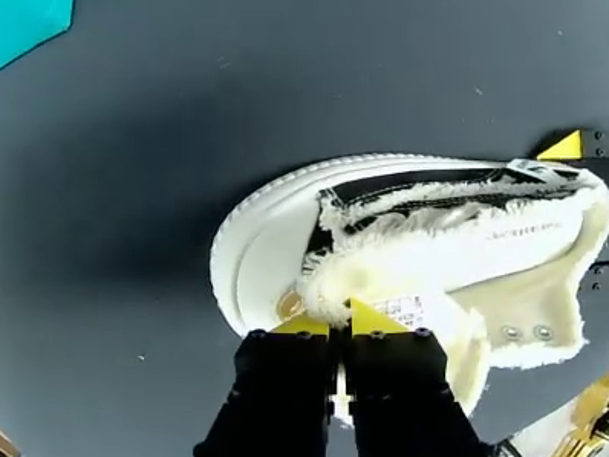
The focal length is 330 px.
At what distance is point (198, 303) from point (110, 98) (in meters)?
0.14

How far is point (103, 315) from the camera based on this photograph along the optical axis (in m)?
0.19

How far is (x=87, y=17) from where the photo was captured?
149 mm

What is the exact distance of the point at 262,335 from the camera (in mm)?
91

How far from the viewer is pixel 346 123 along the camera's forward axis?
175 mm

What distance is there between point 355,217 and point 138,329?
162mm

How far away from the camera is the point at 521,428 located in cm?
25.3

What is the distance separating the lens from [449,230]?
14.7 centimetres

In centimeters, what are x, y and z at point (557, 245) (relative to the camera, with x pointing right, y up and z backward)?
(16.7, -1.8, -16.9)

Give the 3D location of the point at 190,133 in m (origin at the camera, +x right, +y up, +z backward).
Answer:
(-0.066, 0.052, -0.171)

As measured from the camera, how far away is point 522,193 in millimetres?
171

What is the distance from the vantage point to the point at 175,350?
198 millimetres

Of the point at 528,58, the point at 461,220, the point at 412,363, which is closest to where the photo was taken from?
the point at 412,363

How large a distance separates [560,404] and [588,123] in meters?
0.33

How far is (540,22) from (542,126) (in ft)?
0.30

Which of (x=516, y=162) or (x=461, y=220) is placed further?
(x=516, y=162)

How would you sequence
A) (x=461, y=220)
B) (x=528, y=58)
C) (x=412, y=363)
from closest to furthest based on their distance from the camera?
(x=412, y=363), (x=461, y=220), (x=528, y=58)

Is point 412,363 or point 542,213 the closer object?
point 412,363

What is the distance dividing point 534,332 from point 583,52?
0.803ft

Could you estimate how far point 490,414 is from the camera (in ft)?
0.78

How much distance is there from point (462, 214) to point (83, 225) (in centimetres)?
22.8

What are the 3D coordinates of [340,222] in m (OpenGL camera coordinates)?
(0.018, 0.003, -0.159)
